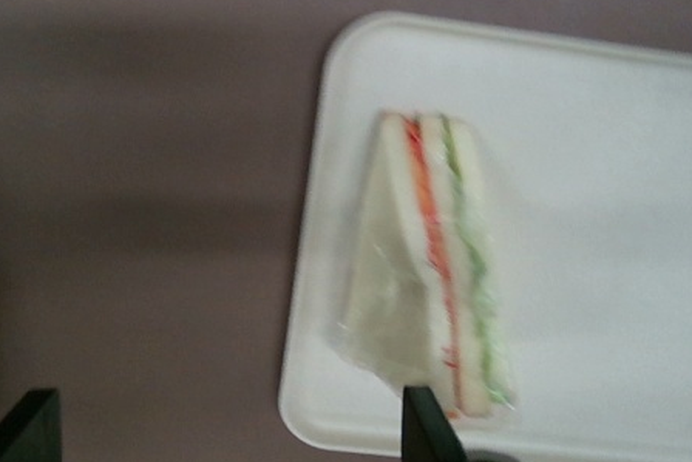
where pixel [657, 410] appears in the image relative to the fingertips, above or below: below
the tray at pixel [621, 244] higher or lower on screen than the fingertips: higher
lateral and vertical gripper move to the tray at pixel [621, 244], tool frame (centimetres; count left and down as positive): [-19.1, 2.9]
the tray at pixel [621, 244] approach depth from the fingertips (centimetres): 18.1
